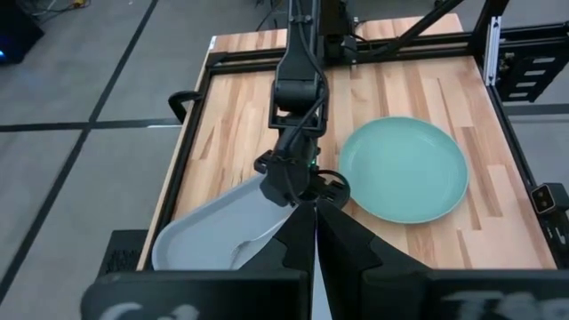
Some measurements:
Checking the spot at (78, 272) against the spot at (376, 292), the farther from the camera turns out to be the spot at (78, 272).
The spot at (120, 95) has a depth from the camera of 89.4 inches.
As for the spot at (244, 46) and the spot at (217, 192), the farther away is the spot at (244, 46).
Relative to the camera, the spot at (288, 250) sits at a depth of 2.6 inches.
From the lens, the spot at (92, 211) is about 66.9 inches away.
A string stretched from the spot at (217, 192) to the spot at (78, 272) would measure 53.8 inches.
